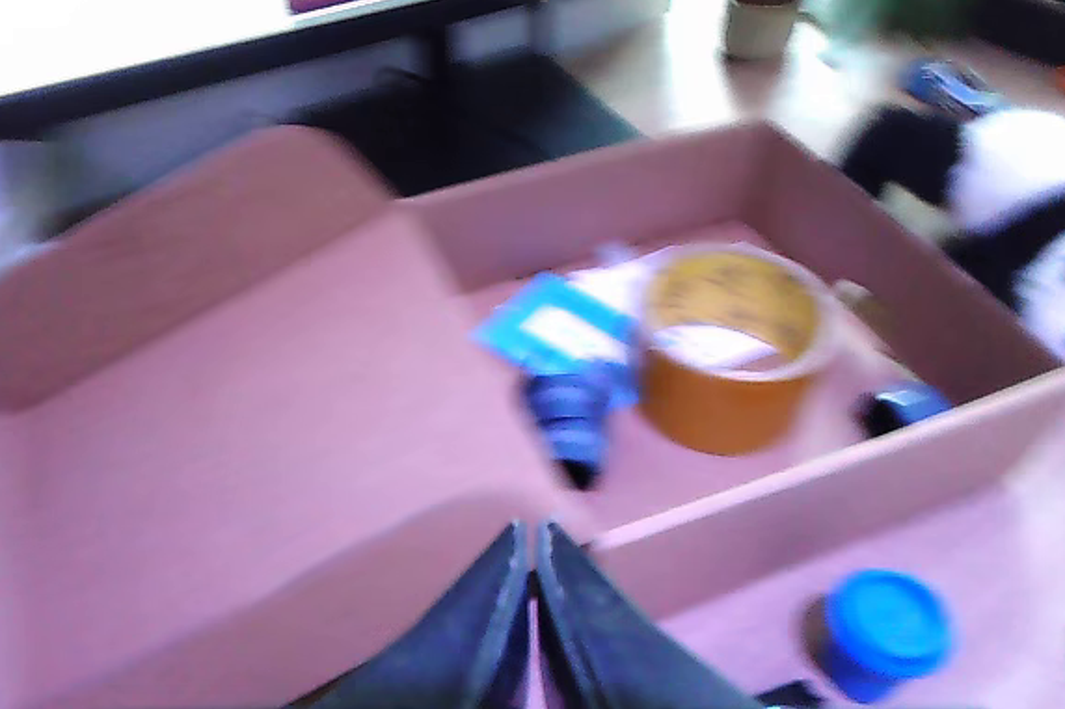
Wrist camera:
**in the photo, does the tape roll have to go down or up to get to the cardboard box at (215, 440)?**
down

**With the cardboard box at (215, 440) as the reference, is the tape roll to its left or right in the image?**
right

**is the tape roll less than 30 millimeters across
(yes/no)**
No.

